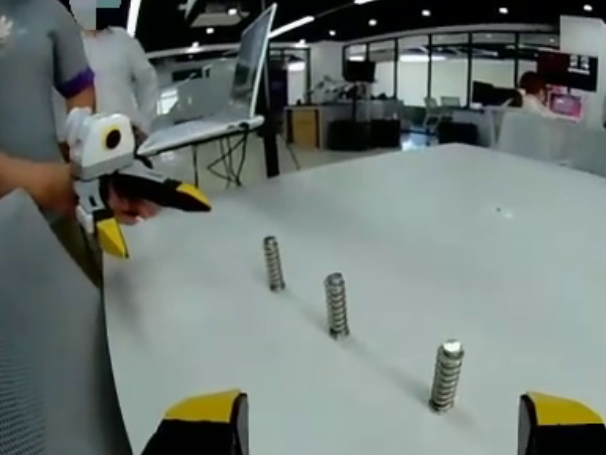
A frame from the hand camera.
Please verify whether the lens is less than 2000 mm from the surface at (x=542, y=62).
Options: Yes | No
No
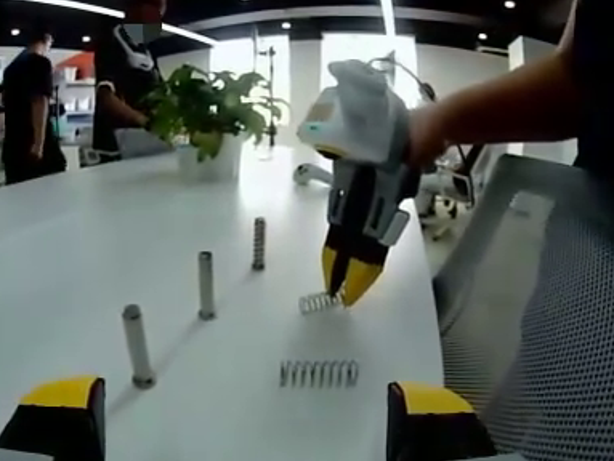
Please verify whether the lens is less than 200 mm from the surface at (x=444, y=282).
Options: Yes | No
No
